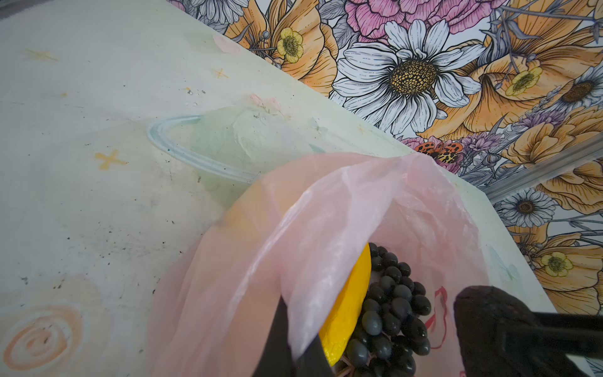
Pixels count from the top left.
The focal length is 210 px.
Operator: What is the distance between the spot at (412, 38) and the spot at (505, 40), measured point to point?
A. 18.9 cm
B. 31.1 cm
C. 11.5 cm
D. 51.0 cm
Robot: A. 18.9 cm
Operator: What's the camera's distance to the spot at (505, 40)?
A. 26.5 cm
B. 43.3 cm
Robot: B. 43.3 cm
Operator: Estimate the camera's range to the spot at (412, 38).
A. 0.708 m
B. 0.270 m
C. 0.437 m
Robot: C. 0.437 m
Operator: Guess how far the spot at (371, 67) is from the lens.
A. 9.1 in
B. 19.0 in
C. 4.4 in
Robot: B. 19.0 in
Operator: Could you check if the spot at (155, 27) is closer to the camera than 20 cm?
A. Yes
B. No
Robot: B. No
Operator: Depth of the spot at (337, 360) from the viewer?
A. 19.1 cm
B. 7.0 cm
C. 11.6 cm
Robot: A. 19.1 cm
